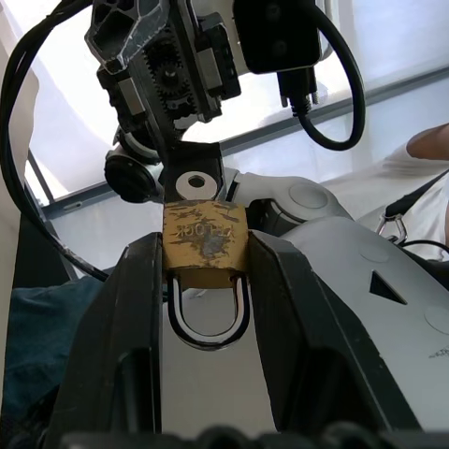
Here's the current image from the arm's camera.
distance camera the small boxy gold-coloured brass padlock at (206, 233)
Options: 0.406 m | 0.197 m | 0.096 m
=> 0.096 m
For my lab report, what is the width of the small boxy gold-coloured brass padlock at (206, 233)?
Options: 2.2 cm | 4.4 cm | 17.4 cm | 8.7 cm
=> 2.2 cm
